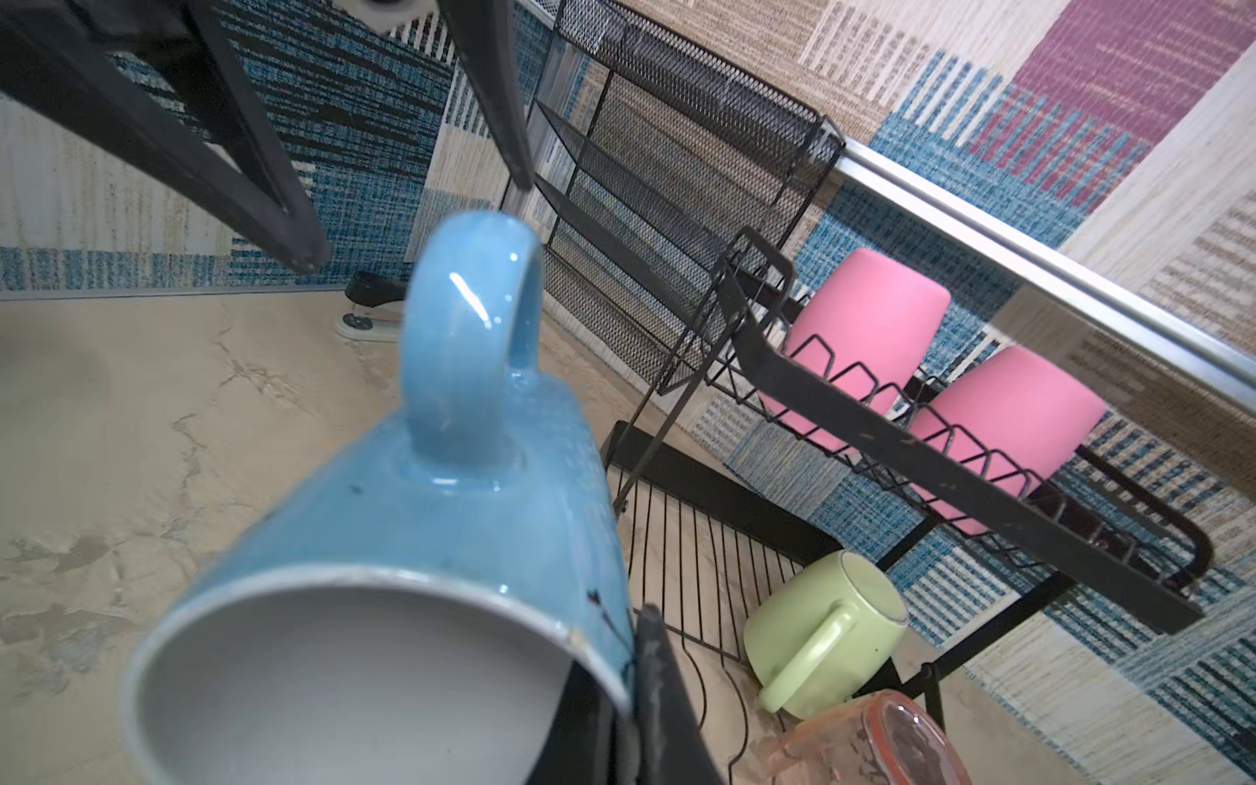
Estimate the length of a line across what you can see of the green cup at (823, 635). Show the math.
Real size ≈ 12.3 cm
Endpoints: (763, 685), (889, 581)
Apparent size = √((889 − 763)² + (685 − 581)²) = 163 px
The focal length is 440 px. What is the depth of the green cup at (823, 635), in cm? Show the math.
Distance from the camera = focal length × real size / apparent size = 440 × 12.3 / 163 = 33.2 cm
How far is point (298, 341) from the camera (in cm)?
42.0
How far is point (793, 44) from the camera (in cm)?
52.0
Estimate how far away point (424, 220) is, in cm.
64.3
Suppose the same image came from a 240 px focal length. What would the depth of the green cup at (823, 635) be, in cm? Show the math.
Distance from the camera = focal length × real size / apparent size = 240 × 12.3 / 163 = 18.1 cm
